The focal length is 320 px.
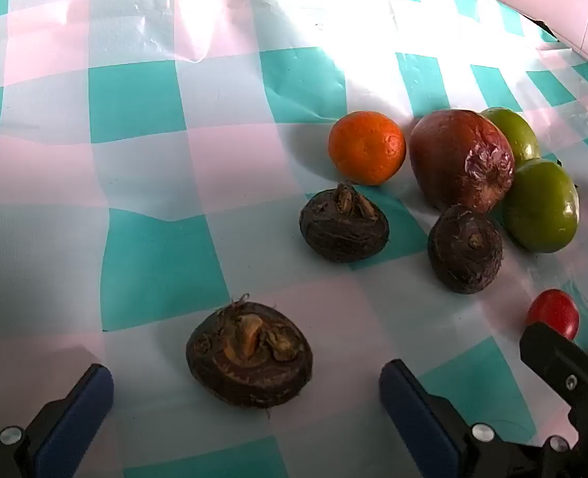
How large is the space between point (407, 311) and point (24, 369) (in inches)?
6.31

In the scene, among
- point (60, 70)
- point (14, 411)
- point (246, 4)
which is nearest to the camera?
point (14, 411)

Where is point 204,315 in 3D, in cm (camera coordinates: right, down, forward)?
(-3.6, 3.1, 12.4)

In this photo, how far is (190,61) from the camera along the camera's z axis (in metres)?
0.178

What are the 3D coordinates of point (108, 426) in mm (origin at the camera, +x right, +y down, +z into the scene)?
(-66, 67, 87)

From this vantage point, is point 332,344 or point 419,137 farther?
point 419,137

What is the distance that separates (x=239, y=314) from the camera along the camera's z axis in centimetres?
10.0

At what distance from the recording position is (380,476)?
89mm

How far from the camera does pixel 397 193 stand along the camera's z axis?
0.194 m

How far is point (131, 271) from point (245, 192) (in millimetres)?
76

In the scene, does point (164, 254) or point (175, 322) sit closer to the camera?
point (175, 322)

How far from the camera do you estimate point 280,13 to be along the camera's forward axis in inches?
6.99

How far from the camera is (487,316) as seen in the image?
0.460 ft

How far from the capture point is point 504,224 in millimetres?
184

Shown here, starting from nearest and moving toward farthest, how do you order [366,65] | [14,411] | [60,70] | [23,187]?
[14,411]
[23,187]
[60,70]
[366,65]

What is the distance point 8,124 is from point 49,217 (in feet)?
0.270

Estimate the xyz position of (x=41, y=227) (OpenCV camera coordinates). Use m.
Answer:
(-0.098, -0.008, 0.098)

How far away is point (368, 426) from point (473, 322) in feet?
0.249

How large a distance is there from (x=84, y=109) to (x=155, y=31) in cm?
6.8

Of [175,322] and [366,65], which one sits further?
[366,65]

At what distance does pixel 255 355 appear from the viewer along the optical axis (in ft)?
0.307

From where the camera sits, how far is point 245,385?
0.291 ft

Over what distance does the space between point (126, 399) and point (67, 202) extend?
8.8cm
